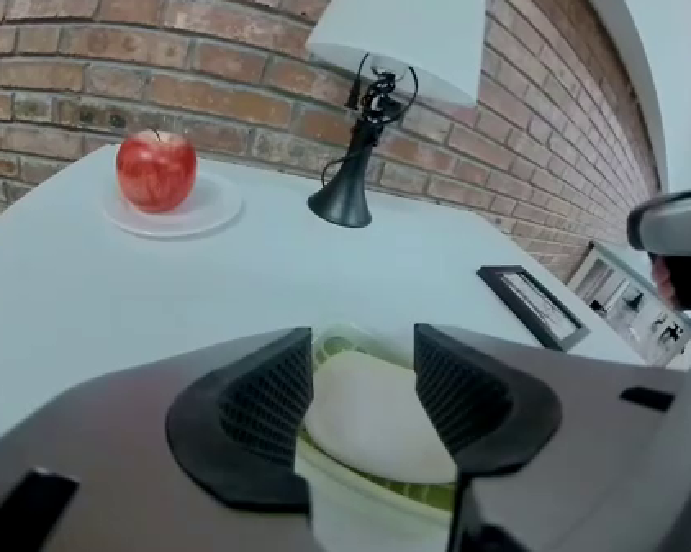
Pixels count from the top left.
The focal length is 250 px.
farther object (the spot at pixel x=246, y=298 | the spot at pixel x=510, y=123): the spot at pixel x=510, y=123
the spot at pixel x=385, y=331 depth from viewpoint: 21.1 centimetres
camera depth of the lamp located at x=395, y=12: 13.1 centimetres
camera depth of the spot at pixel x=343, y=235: 30.4 centimetres
